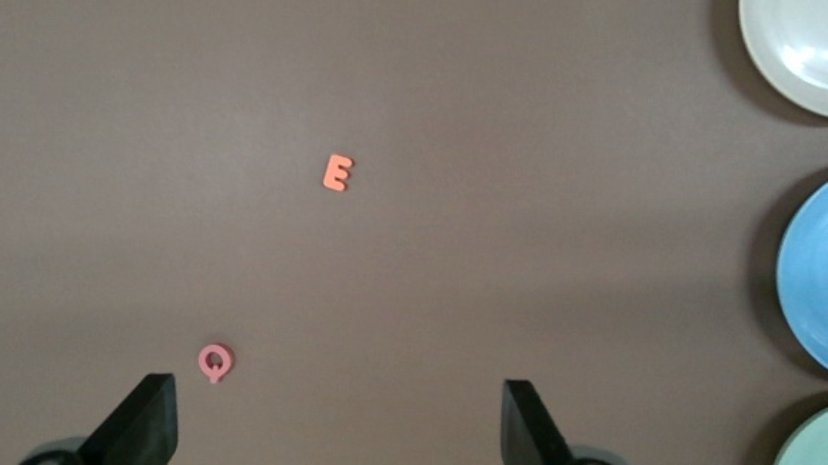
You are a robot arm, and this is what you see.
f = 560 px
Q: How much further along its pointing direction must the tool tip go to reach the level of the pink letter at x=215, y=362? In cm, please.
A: 37.3 cm
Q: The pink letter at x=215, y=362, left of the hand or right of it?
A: left
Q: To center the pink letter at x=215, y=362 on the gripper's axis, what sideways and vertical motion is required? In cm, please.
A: 14.9 cm left, 13.6 cm down
